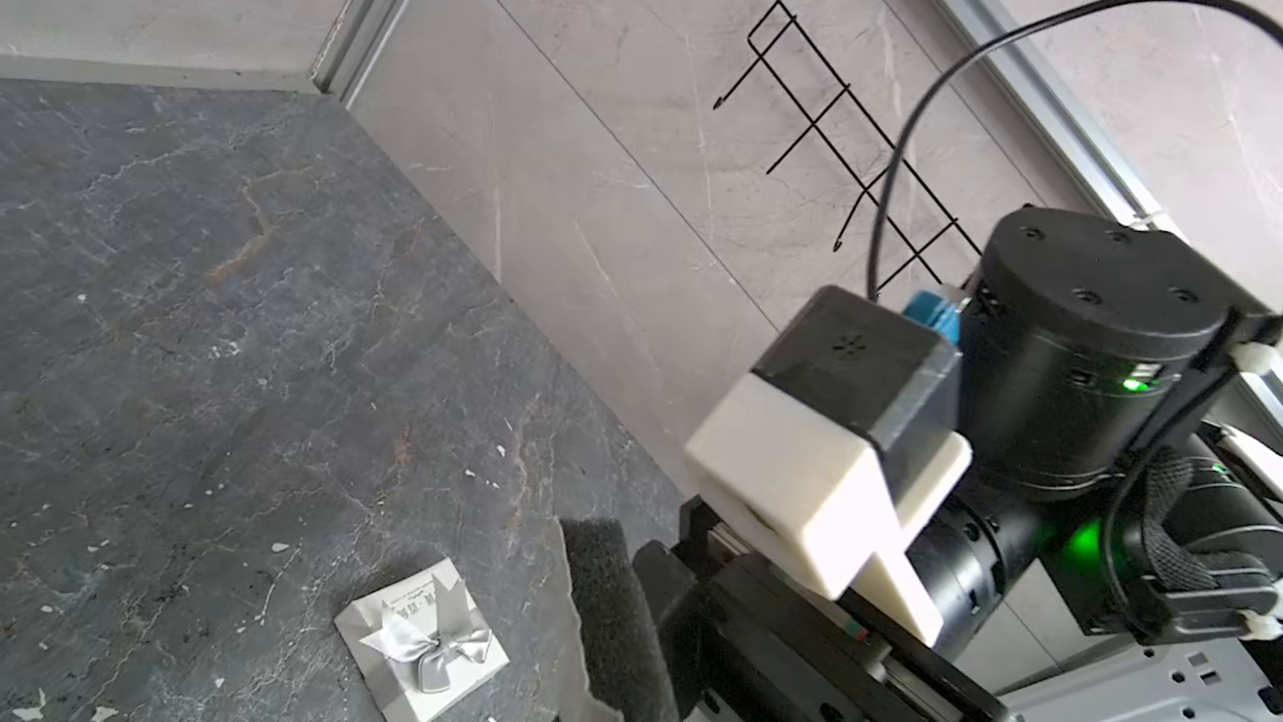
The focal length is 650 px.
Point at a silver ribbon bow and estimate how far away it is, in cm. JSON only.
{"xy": [457, 637], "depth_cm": 38.9}
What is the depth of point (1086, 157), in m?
0.552
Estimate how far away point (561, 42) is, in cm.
67.3
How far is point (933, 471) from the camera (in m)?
0.147
